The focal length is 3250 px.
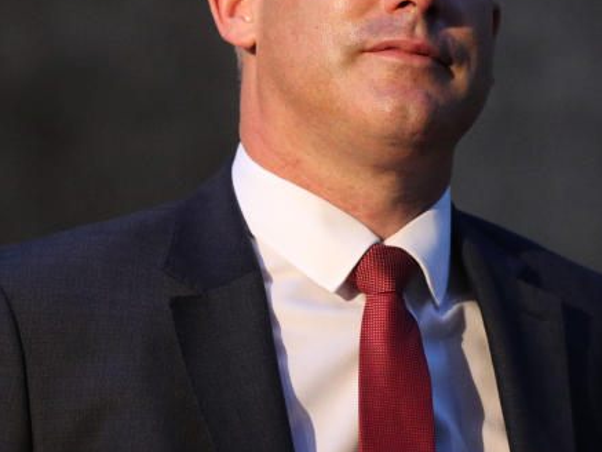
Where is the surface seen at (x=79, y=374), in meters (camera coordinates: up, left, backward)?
(-0.19, 0.29, -4.20)

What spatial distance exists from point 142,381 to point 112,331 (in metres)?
0.12

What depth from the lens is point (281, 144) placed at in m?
4.82

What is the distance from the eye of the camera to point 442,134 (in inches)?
183

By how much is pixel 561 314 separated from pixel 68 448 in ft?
3.56

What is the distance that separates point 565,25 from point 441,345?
4.37m

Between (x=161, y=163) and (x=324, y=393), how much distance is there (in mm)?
4014

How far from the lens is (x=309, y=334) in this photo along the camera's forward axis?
4.56 meters

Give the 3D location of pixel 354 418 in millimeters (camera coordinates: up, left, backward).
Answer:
(-263, -74, -4448)

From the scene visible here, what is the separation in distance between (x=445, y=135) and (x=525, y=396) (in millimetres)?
390

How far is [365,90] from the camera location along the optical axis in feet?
15.0

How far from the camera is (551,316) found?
491 centimetres

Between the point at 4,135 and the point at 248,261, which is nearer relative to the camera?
the point at 248,261

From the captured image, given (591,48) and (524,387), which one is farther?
(591,48)

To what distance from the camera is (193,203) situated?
482cm

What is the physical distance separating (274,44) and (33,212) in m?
3.55

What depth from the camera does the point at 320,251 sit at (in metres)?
4.67

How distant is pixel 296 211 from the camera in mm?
4717

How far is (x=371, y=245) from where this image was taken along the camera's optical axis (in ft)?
15.4

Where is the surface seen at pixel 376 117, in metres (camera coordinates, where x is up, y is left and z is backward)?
(0.15, -0.11, -4.55)

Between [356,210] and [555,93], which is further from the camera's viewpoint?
[555,93]
